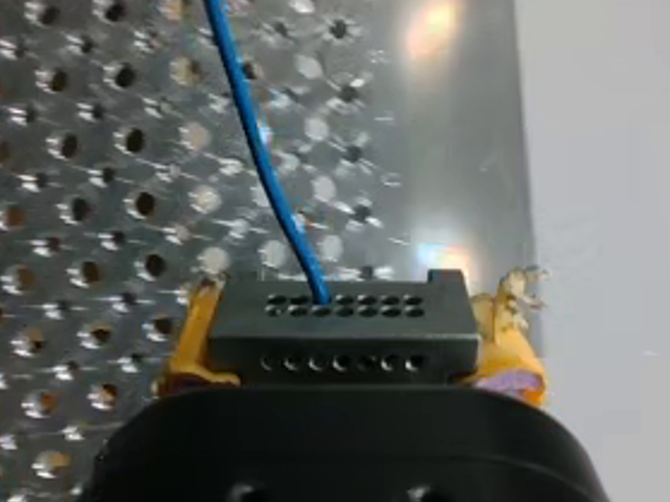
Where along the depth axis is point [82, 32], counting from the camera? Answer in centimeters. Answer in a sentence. The distance from the camera to point [82, 32] is 23 cm.
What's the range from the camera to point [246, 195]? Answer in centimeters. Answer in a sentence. The camera is separated from point [246, 195] by 24 cm.
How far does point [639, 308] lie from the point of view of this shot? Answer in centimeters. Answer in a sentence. The z-distance from the camera to point [639, 308] is 27 cm.
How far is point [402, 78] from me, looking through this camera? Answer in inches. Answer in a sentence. The distance between the lens and point [402, 78] is 10 in.
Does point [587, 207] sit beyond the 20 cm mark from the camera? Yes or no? Yes.
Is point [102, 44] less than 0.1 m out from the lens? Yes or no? No.
